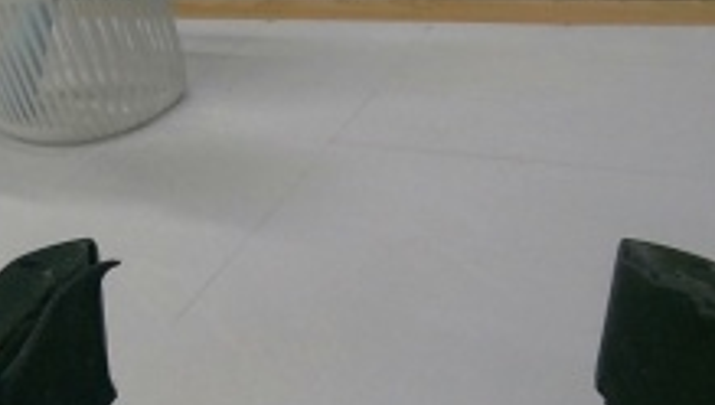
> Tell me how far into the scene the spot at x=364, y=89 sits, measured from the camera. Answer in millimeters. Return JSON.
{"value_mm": 391}
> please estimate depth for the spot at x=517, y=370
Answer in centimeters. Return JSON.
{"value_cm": 21.4}
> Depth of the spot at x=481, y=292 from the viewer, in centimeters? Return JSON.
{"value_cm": 24.5}
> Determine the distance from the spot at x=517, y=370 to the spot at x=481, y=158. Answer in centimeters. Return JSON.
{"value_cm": 12.4}
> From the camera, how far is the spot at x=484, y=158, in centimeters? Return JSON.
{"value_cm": 31.7}
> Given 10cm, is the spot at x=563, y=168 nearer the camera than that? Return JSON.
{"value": false}
